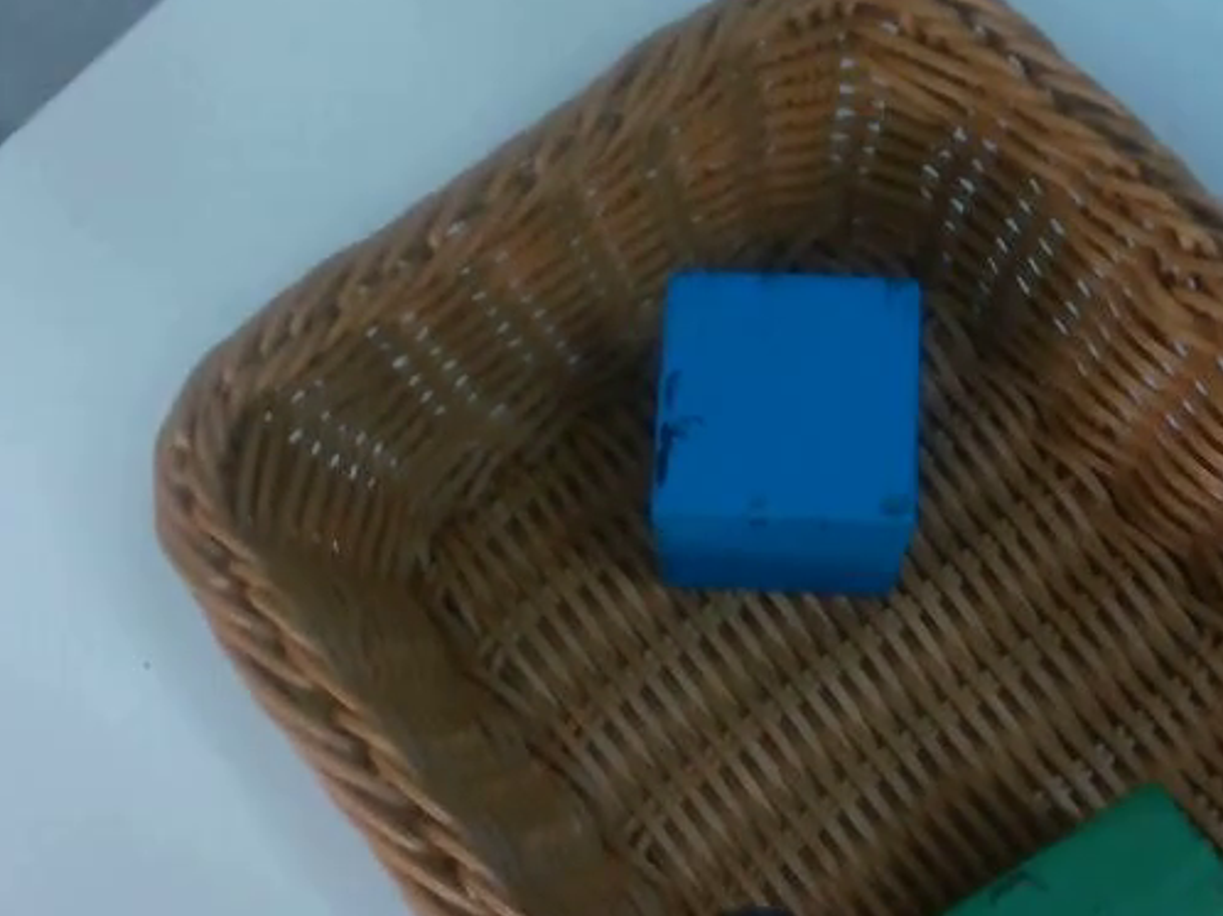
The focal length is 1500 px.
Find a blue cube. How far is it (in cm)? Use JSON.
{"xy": [784, 492], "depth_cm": 27.8}
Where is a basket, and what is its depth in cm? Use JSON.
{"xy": [1187, 578], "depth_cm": 32.3}
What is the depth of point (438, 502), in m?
0.330
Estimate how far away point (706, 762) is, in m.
0.315
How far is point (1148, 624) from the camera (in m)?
0.320
